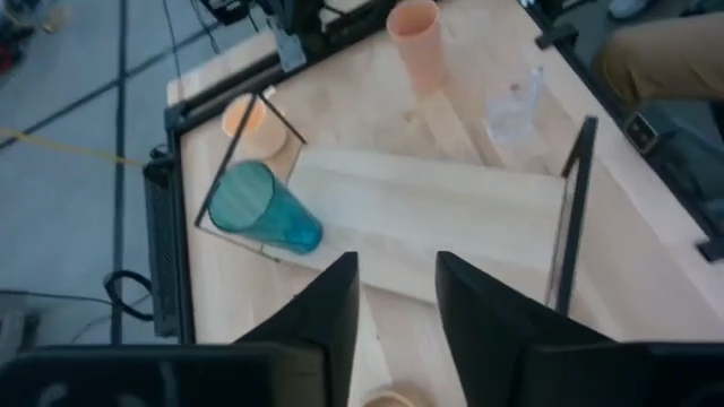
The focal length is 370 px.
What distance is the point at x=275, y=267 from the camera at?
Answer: Approximately 59.7 centimetres
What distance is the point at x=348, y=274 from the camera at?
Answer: Approximately 8.9 centimetres
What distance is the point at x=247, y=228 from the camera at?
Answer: Approximately 39.7 centimetres
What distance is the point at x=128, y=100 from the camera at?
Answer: Approximately 240.0 centimetres
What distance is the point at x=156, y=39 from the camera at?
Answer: Approximately 258.3 centimetres
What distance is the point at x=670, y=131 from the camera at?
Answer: Approximately 43.1 centimetres
